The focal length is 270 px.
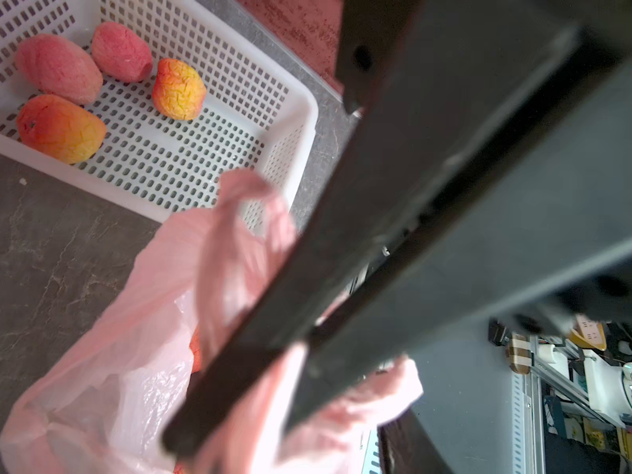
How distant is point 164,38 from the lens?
0.376 metres

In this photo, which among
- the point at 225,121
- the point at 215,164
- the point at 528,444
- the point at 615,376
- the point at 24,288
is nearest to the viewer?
the point at 24,288

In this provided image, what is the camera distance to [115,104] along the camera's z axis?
36.3 centimetres

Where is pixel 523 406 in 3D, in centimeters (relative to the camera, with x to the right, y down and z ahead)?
(47.5, 36.1, 58.5)

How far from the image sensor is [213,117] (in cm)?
42.2

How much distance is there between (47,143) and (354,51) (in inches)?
13.53

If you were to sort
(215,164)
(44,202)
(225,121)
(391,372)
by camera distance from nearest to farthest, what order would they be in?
(391,372) < (44,202) < (215,164) < (225,121)

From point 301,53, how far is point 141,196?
1.589ft

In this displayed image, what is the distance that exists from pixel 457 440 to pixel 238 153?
23.87 inches

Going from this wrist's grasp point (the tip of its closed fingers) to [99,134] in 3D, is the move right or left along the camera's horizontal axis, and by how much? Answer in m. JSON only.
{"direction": "left", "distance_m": 0.245}

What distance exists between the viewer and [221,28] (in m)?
0.353

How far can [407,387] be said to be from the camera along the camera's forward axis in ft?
0.233

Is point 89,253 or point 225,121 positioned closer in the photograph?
point 89,253

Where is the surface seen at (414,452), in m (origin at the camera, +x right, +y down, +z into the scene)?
(0.023, 0.047, 0.062)

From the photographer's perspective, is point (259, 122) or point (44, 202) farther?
point (259, 122)

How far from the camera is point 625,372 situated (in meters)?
0.681

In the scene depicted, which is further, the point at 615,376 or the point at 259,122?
the point at 615,376

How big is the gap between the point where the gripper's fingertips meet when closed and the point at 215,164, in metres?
0.377

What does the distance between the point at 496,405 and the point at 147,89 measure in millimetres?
829

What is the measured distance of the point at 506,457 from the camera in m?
0.519

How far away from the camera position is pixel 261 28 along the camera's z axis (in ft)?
1.743

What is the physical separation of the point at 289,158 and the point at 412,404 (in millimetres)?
429

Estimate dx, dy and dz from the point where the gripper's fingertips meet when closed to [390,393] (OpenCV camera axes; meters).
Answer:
(0.016, -0.009, -0.021)

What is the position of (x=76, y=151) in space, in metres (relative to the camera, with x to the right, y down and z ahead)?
(-0.251, -0.084, 0.293)

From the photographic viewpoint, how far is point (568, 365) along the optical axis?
0.729m

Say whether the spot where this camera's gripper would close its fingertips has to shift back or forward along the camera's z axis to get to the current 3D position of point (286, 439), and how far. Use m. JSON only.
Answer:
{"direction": "back", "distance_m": 0.047}

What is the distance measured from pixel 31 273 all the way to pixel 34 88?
204 millimetres
